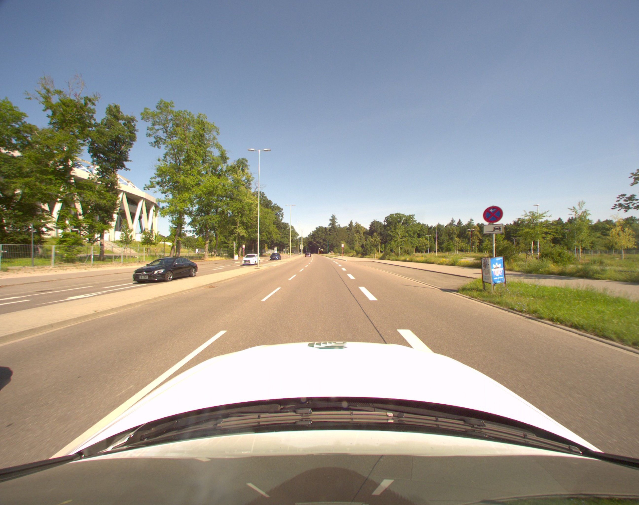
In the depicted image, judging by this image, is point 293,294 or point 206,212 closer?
point 293,294

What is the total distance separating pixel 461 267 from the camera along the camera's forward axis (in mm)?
18723

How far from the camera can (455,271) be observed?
15909 mm

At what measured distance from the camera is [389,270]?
17.8m

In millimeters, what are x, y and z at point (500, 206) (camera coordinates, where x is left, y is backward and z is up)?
(-6021, -8151, 1496)

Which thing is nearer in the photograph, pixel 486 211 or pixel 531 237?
pixel 486 211

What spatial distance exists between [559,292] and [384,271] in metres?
10.9

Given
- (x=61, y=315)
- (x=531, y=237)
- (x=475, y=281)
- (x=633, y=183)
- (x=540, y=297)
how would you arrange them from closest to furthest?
(x=61, y=315) → (x=540, y=297) → (x=475, y=281) → (x=633, y=183) → (x=531, y=237)

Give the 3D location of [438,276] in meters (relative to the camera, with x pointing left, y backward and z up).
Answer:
(-6.70, -13.93, -1.43)

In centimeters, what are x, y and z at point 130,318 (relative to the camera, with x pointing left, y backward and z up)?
(460, -568, -159)

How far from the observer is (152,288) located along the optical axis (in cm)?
1000

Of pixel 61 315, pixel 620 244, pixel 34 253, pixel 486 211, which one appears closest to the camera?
pixel 61 315

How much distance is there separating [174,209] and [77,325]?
2992 centimetres

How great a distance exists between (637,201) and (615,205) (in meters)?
0.68

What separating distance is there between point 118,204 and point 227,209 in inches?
568

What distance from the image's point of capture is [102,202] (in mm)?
27476

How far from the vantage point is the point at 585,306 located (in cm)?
558

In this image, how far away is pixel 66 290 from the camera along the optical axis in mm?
11296

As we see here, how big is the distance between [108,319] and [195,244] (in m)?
73.2

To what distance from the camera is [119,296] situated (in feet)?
26.6

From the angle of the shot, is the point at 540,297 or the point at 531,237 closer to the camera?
the point at 540,297

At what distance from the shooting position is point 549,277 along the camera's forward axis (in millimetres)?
11821

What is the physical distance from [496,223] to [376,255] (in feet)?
146
